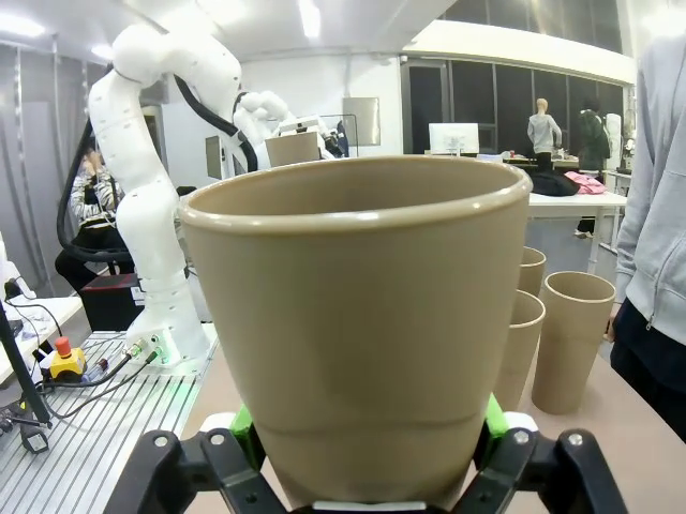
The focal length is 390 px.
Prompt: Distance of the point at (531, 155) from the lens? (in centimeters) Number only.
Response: 542.6

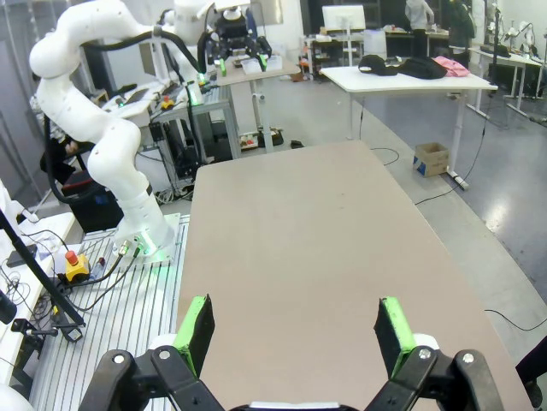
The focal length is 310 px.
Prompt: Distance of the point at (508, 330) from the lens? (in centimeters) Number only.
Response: 121.5

